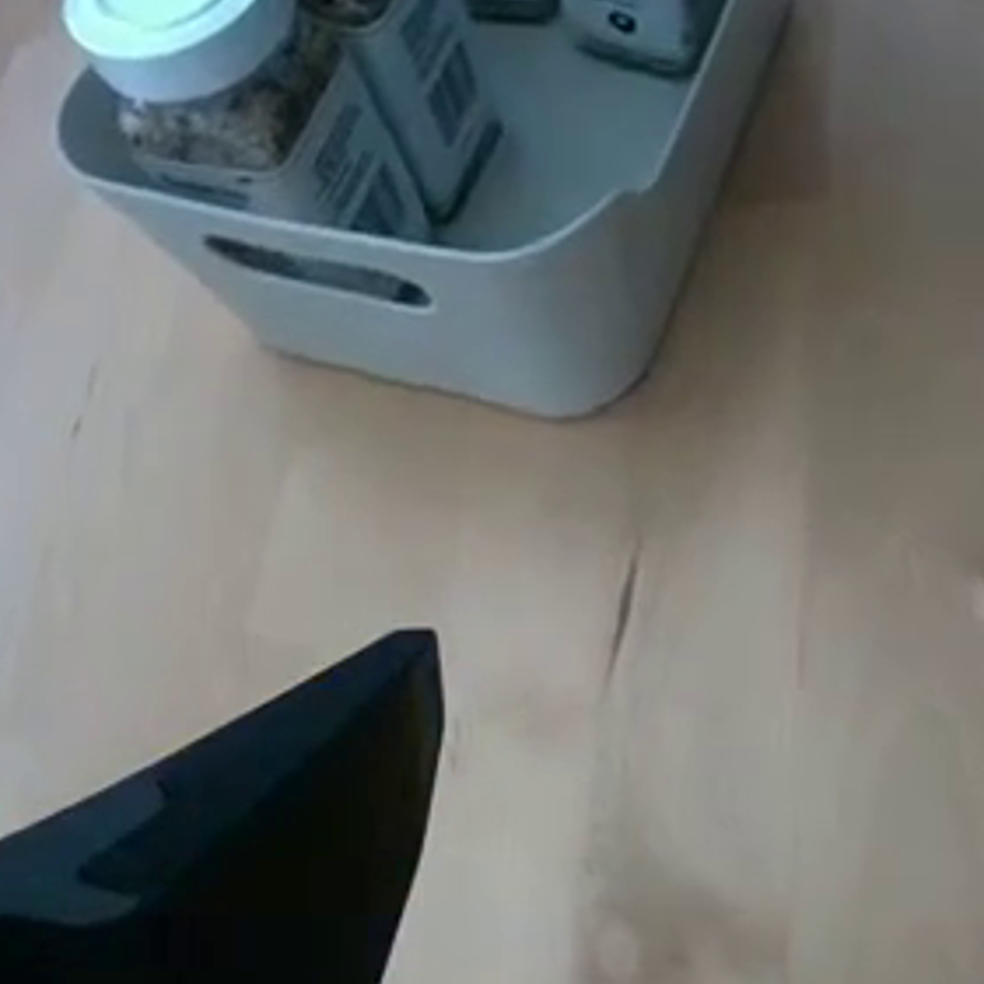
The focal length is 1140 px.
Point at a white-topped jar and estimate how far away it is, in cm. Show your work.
Position in the image: (253, 131)
Edges: (145, 167), (335, 42)
Size in the image = sqrt((335 - 145)^2 + (167 - 42)^2) = 227 px
True size ≈ 5.0 cm
Depth = focal length * true size / size in the image = 1140 * 5.0 / 227 = 25.1 cm
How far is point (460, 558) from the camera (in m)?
0.292
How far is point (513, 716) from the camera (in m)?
0.273
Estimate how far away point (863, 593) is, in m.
0.275
